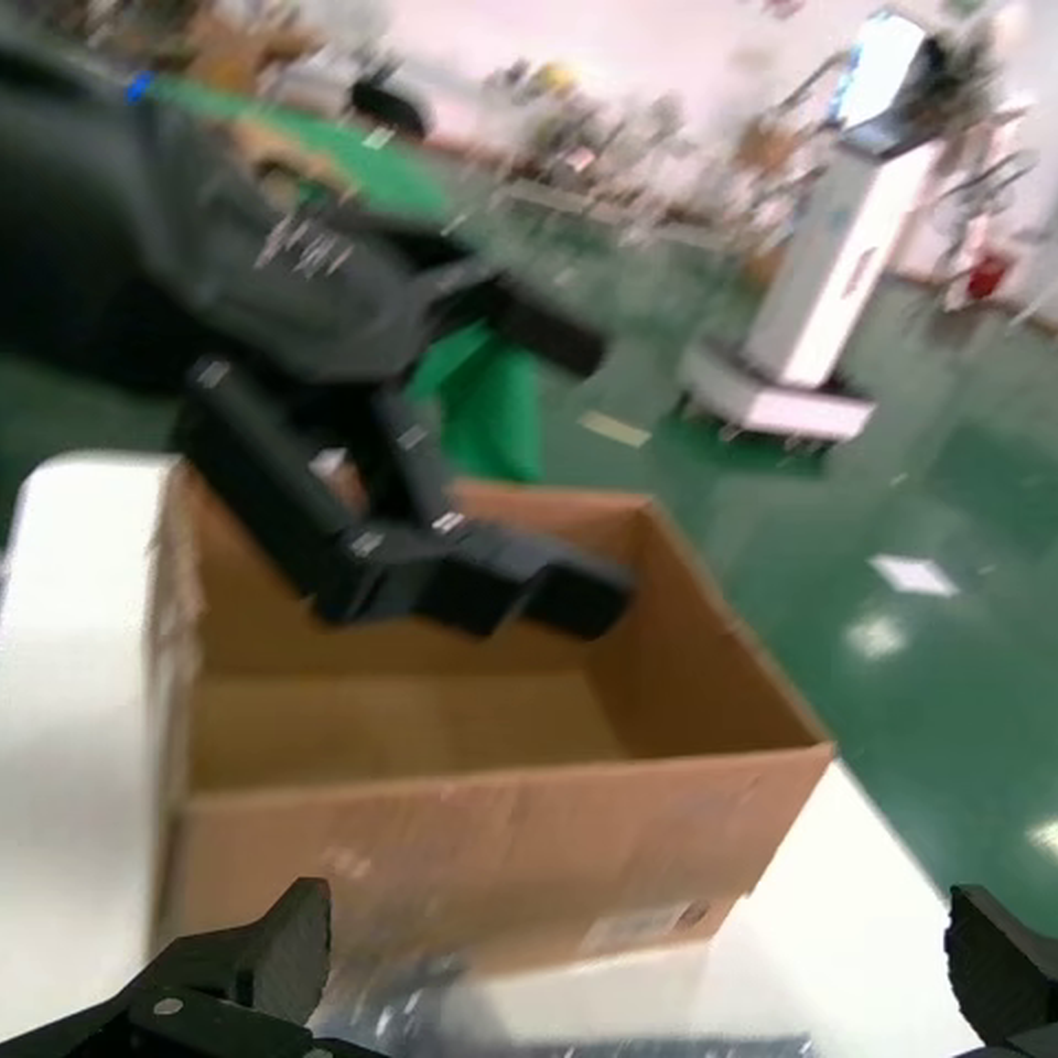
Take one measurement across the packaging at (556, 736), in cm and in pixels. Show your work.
Real span: about 30.3 cm
Edges: (168, 717), (831, 750)
Span in the image = sqrt((831 - 168)^2 + (750 - 717)^2) = 664 px
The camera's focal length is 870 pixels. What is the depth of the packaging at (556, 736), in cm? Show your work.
Distance from the camera = focal length * real span / span in the image = 870 * 30.3 / 664 = 39.7 cm
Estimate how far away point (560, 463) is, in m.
2.58
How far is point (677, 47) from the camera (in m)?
5.17
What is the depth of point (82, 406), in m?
2.10
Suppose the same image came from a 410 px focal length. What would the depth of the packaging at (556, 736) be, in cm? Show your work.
Distance from the camera = focal length * real span / span in the image = 410 * 30.3 / 664 = 18.7 cm
